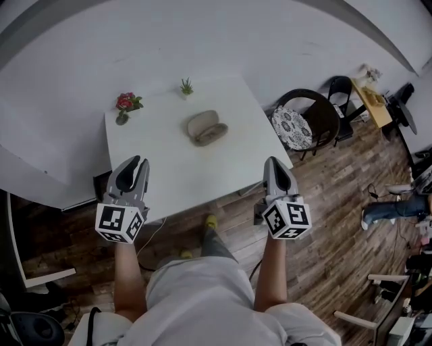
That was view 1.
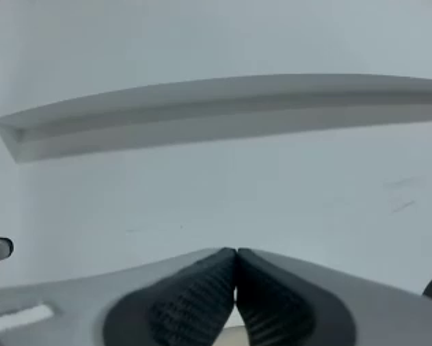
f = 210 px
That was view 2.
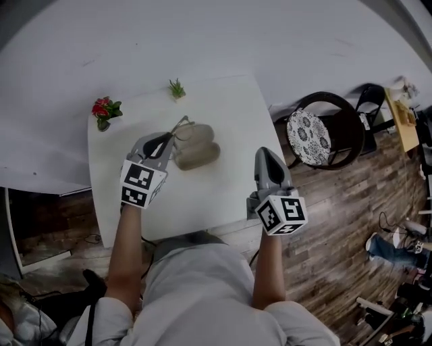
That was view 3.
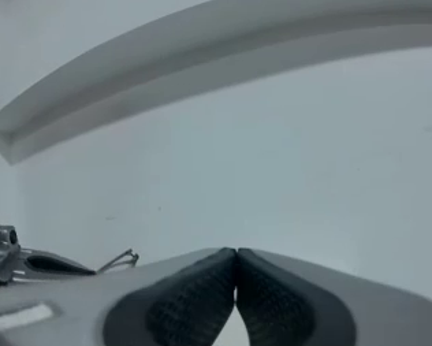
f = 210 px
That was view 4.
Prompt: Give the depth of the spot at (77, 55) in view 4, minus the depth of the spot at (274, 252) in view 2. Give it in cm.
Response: -21.5 centimeters.

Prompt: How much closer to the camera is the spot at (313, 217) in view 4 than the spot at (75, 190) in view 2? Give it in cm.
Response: 24.7 centimeters.

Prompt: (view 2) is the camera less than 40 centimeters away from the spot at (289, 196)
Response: No.

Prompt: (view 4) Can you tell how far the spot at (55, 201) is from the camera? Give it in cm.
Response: Approximately 67.9 centimeters.

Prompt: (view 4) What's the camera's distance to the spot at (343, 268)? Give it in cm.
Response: Approximately 47.0 centimeters.

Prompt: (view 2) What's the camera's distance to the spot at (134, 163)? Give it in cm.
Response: Approximately 74.4 centimeters.

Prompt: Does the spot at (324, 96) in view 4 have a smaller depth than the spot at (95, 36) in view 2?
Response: Yes.

